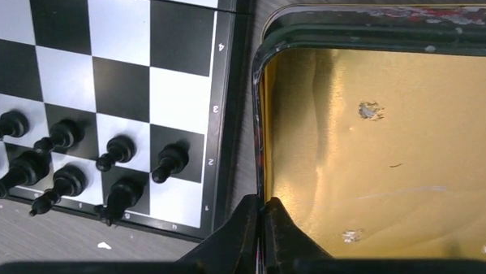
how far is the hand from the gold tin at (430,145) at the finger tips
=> 3.4 inches
